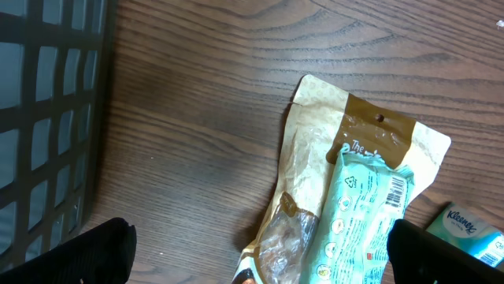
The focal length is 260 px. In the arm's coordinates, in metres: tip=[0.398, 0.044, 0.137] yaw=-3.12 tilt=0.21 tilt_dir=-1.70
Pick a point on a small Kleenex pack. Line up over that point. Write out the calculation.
Small Kleenex pack: at (457, 226)
Where the gripper would land: (247, 140)
Gap right in the image ≈ 0.193 m
Gap up in the image ≈ -0.074 m
Image right, in the arm's axes = (cos(yaw), sin(yaw)) = (cos(-3.12), sin(-3.12)) = (-1.000, -0.022)
Image up, in the arm's axes = (-sin(yaw), cos(yaw)) = (0.022, -1.000)
Move = gap right · image right + gap up · image up = 0.193 · (-1.000, -0.022) + (-0.074) · (0.022, -1.000) = (-0.195, 0.070) m
New position = tip + move = (0.398, 0.044) + (-0.195, 0.070) = (0.203, 0.114) m
Length of the move = √((-0.195)² + 0.070²) = 0.207 m
Lined up already (within 0.02 m)? 0.207 ≥ 0.02, so no
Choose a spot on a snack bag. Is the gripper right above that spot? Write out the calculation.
Snack bag: at (335, 121)
Where the gripper would land: (247, 140)
Gap right in the image ≈ 0.073 m
Gap up in the image ≈ 0.021 m
Image right, in the arm's axes = (cos(yaw), sin(yaw)) = (cos(-3.12), sin(-3.12)) = (-1.000, -0.022)
Image up, in the arm's axes = (-sin(yaw), cos(yaw)) = (0.022, -1.000)
Move = gap right · image right + gap up · image up = 0.073 · (-1.000, -0.022) + 0.021 · (0.022, -1.000) = (-0.073, -0.023) m
New position = tip + move = (0.398, 0.044) + (-0.073, -0.023) = (0.325, 0.021) m
Length of the move = √((-0.073)² + (-0.023)²) = 0.077 m
Lined up (within 0.02 m)? 0.077 ≥ 0.02, so no
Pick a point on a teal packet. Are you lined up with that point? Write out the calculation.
Teal packet: at (370, 188)
Where the gripper would land: (247, 140)
Gap right in the image ≈ 0.098 m
Gap up in the image ≈ -0.030 m
Image right, in the arm's axes = (cos(yaw), sin(yaw)) = (cos(-3.12), sin(-3.12)) = (-1.000, -0.022)
Image up, in the arm's axes = (-sin(yaw), cos(yaw)) = (0.022, -1.000)
Move = gap right · image right + gap up · image up = 0.098 · (-1.000, -0.022) + (-0.030) · (0.022, -1.000) = (-0.099, 0.028) m
New position = tip + move = (0.398, 0.044) + (-0.099, 0.028) = (0.299, 0.072) m
Length of the move = √((-0.099)² + 0.028²) = 0.103 m
Lined up (within 0.02 m)? 0.103 ≥ 0.02, so no
